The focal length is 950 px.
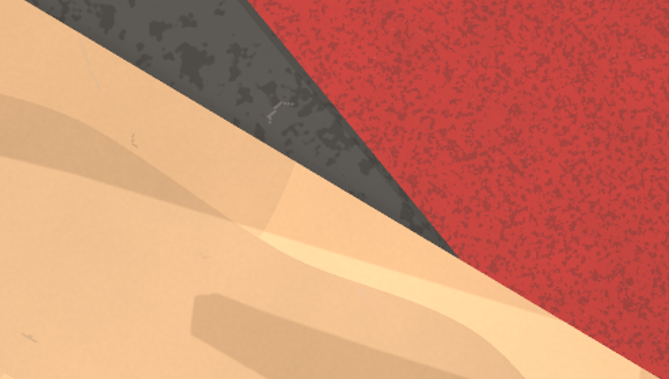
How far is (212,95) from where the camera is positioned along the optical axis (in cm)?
17.7

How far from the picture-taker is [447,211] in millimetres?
904

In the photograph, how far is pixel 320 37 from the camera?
89.2 cm

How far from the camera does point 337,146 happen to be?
0.594ft

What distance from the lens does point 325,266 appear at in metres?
0.177

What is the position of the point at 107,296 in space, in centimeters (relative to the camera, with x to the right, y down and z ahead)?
(-4.1, 1.9, 17.0)

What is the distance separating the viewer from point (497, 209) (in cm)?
91.3

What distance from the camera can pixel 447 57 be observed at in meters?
0.912

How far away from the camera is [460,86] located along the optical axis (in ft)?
2.995

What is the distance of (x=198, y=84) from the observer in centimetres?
17.7
